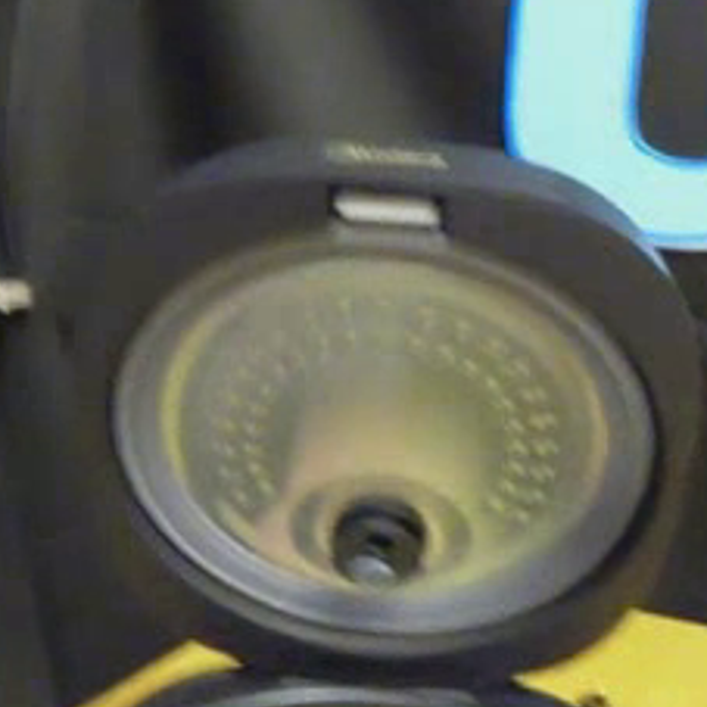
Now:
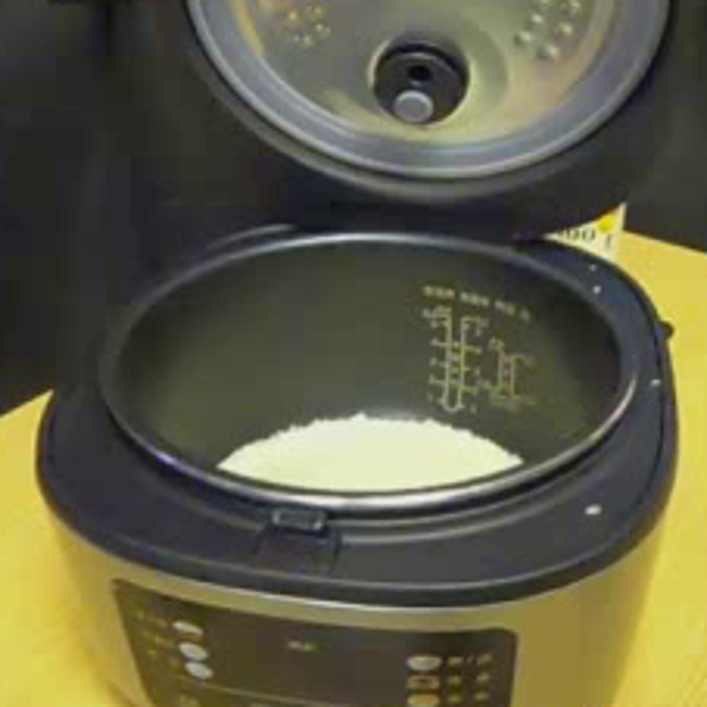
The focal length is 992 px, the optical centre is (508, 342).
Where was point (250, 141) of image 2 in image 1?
[191, 592]
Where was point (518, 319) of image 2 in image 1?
out of view
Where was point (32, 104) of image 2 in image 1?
out of view
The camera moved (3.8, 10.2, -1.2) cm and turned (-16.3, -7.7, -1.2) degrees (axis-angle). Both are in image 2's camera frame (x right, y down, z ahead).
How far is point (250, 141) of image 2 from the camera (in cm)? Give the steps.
In image 1: (191, 592)
Lens distortion: too large to triangulate
Depth by eye ≈ 42.7 cm
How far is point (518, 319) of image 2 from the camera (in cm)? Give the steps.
In image 1: out of view, so can't triangulate
Depth by eye ≈ 43.5 cm
